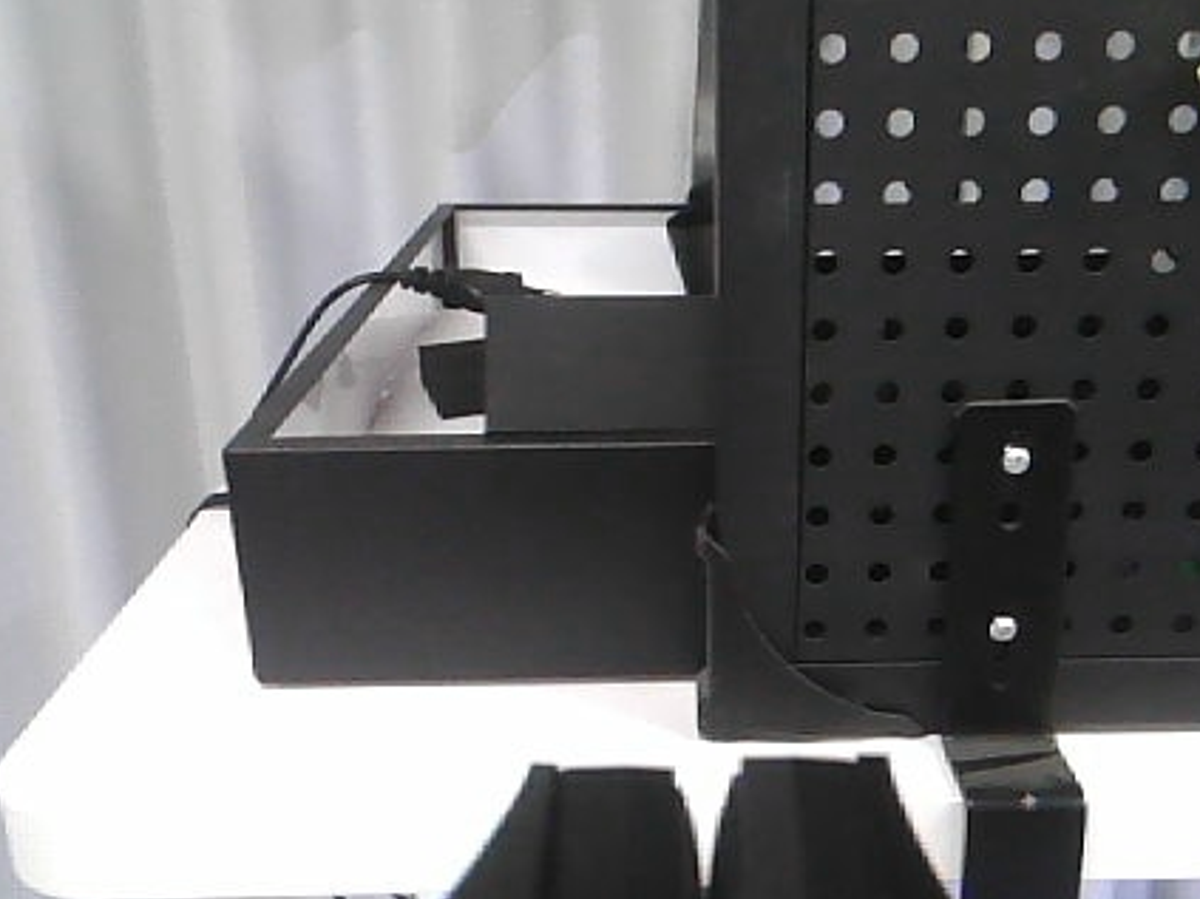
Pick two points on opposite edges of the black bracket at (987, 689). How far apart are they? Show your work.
Actual span ≈ 2.8 cm
Endpoints: (943, 691), (1051, 688)
Span in pixels = √((1051 - 943)² + (691 - 688)²) = 108 px
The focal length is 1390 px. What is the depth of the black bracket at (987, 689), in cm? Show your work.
Distance from the camera = focal length × actual span / span in pixels = 1390 × 2.8 / 108 = 36.0 cm
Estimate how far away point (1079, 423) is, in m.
0.346
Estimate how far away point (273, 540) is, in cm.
38.6
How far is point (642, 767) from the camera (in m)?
0.109
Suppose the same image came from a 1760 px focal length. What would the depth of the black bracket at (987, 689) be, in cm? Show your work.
Distance from the camera = focal length × actual span / span in pixels = 1760 × 2.8 / 108 = 45.6 cm
